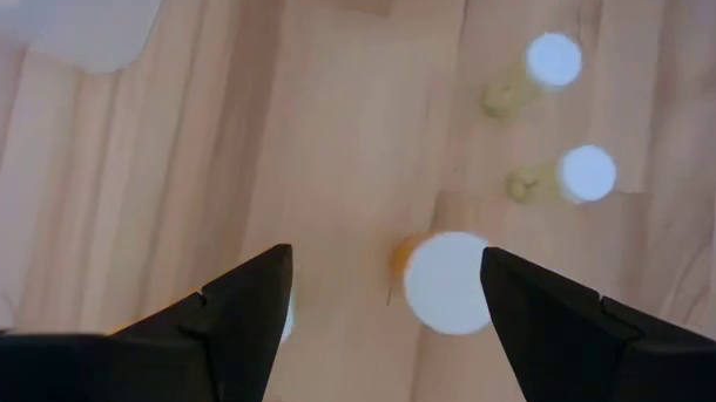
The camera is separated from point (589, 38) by 252 millimeters.
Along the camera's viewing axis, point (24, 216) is 214 millimeters out.
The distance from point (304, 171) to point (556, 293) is 174 millimeters.
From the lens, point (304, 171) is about 230 millimeters away.
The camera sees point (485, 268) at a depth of 105 millimeters.
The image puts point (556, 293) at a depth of 75 millimeters.
